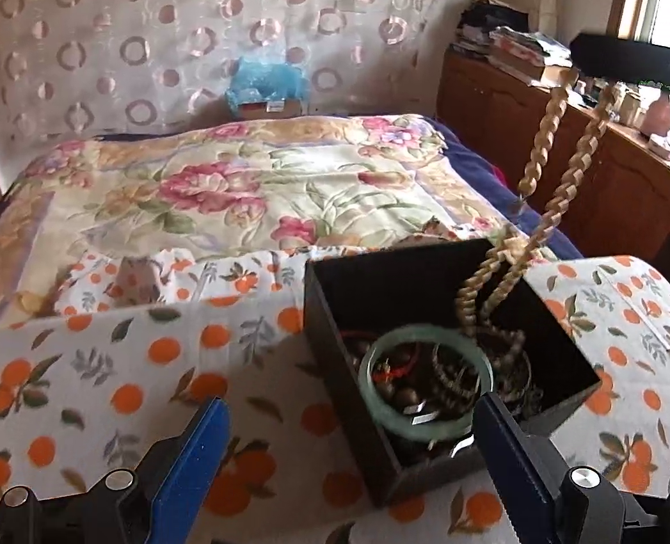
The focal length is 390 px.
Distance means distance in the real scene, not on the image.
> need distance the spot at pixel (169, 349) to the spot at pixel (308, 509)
13.1 cm
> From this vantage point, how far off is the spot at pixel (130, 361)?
22.1 cm
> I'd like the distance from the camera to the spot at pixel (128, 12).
130.8 cm
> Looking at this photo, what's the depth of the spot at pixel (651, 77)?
9.1 cm
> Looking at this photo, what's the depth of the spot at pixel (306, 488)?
17.6 cm
